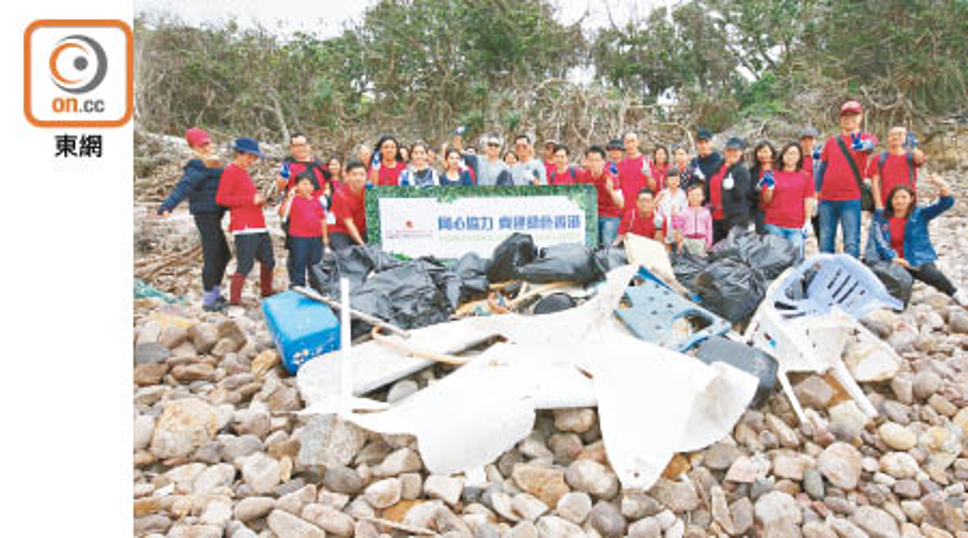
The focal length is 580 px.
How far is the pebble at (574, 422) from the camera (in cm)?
263.2
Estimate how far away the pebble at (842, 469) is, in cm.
256.4
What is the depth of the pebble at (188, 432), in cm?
275.2
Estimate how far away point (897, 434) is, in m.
2.746
